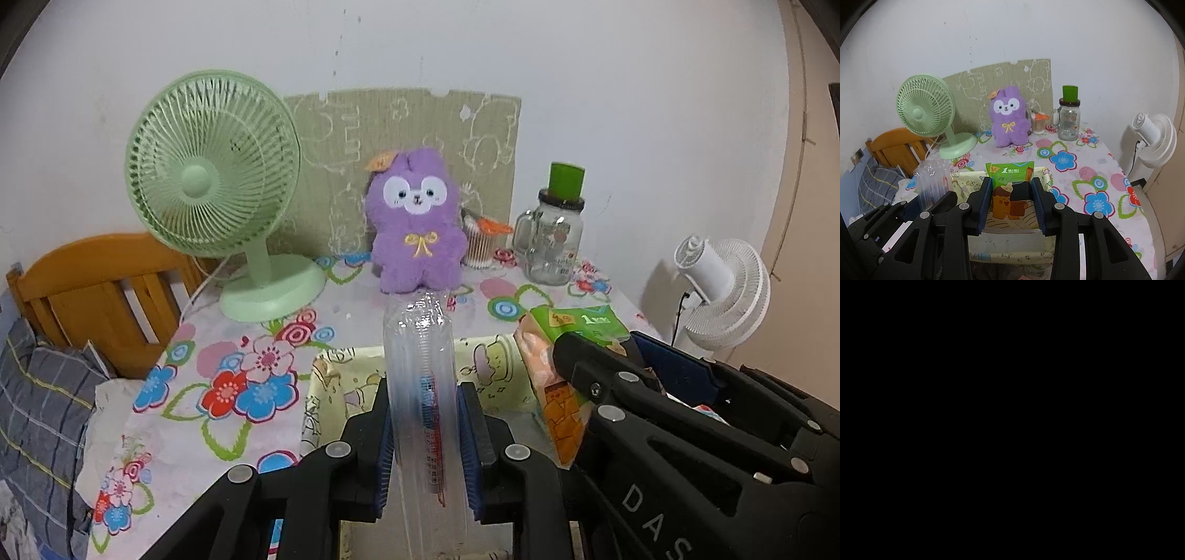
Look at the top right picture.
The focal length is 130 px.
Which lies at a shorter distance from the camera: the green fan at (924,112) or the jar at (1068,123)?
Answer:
green fan
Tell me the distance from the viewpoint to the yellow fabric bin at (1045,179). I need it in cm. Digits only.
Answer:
21.1
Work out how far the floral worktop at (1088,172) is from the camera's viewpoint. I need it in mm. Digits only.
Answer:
310
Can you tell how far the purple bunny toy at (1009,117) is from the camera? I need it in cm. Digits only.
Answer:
43.1
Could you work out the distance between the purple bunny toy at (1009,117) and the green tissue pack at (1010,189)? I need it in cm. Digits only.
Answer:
34.9
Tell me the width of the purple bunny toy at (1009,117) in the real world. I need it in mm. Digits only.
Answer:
121
